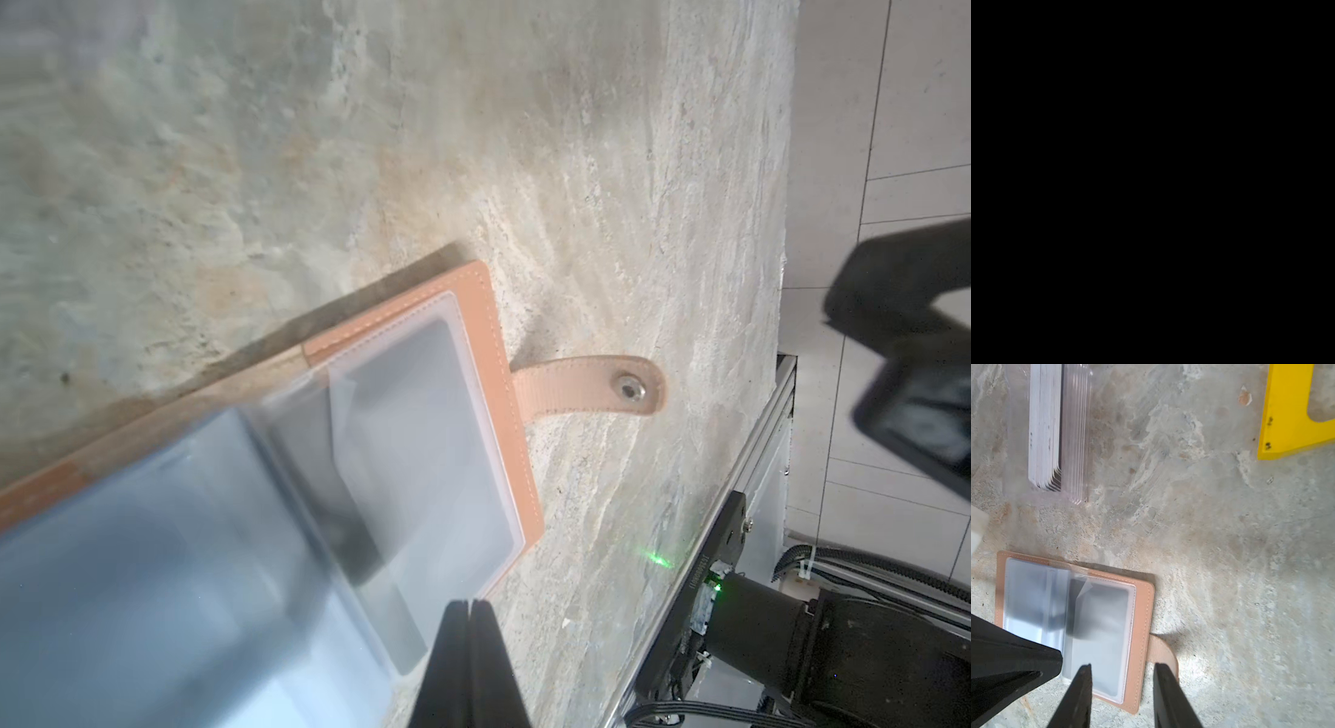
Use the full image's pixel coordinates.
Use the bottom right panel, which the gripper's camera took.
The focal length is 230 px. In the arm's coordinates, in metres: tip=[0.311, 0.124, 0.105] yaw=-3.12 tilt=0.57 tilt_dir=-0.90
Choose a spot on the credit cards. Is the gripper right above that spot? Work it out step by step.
Credit cards: pixel (1045, 412)
Spot straight below the gripper: (1161, 613)
Offset right in the image ≈ -0.049 m
Offset up in the image ≈ 0.120 m
Image right, in the arm's axes = (cos(yaw), sin(yaw)) = (cos(-3.12), sin(-3.12)) = (-1.000, -0.022)
Image up, in the arm's axes = (-sin(yaw), cos(yaw)) = (0.022, -1.000)
Move = offset right × image right + offset up × image up = -0.049 × (-1.000, -0.022) + 0.120 × (0.022, -1.000) = (0.052, -0.119) m
Target = tip + move = (0.311, 0.124) + (0.052, -0.119) = (0.363, 0.005) m
Length of the move = √(0.052² + (-0.119)²) = 0.130 m
Lined up (within 0.02 m)? 0.130 ≥ 0.02, so no
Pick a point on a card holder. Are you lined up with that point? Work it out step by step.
Card holder: pixel (1145, 610)
Spot straight below the gripper: (1161, 613)
Offset right in the image ≈ -0.012 m
Offset up in the image ≈ 0.002 m
Image right, in the arm's axes = (cos(yaw), sin(yaw)) = (cos(-3.12), sin(-3.12)) = (-1.000, -0.022)
Image up, in the arm's axes = (-sin(yaw), cos(yaw)) = (0.022, -1.000)
Move = offset right × image right + offset up × image up = -0.012 × (-1.000, -0.022) + 0.002 × (0.022, -1.000) = (0.012, -0.002) m
Target = tip + move = (0.311, 0.124) + (0.012, -0.002) = (0.323, 0.122) m
Length of the move = √(0.012² + (-0.002)²) = 0.012 m
Lined up (within 0.02 m)? 0.012 < 0.02, so yes
